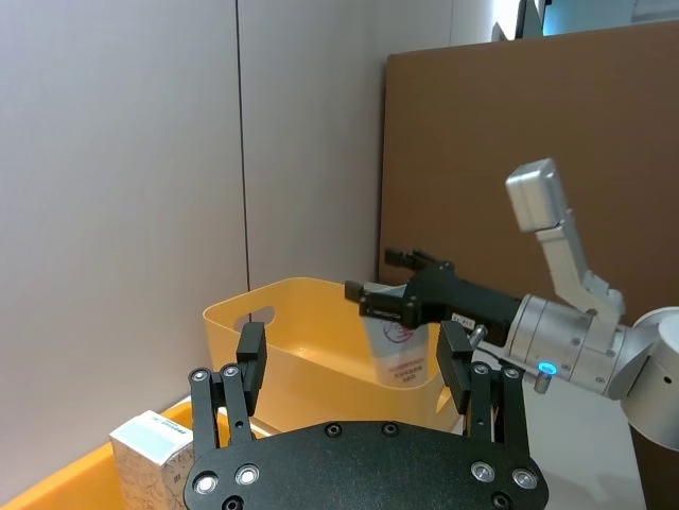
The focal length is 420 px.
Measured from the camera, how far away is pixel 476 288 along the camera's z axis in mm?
370

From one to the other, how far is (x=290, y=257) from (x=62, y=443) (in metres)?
0.398

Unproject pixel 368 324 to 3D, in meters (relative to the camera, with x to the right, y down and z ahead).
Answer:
(0.030, 0.067, 0.415)

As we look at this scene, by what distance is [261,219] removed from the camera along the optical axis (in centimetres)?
62.6

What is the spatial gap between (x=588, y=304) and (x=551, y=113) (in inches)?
22.06

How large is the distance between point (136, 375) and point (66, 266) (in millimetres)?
154

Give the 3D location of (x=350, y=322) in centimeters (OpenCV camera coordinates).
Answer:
(1.7, 9.7, 61.8)

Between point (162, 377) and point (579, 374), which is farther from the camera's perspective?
point (162, 377)

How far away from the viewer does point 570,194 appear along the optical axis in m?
0.747

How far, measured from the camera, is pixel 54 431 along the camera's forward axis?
39.8cm

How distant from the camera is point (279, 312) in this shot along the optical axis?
62.6 centimetres

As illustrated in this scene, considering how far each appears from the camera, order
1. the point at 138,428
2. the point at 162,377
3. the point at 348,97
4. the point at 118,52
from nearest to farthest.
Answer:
the point at 138,428
the point at 118,52
the point at 162,377
the point at 348,97

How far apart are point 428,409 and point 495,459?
265mm

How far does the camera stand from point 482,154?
31.96 inches

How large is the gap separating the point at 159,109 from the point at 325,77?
0.344 m

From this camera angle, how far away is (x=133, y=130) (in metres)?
0.425

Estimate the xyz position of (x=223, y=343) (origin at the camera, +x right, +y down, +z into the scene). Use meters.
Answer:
(-0.133, 0.100, 0.479)

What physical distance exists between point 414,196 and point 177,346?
0.587 m

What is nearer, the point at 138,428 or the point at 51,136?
the point at 138,428

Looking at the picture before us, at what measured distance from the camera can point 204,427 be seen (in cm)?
14.7

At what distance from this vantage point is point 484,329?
0.344 meters

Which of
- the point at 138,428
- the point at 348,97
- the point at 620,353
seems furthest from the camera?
the point at 348,97

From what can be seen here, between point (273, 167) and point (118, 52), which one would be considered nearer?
point (118, 52)
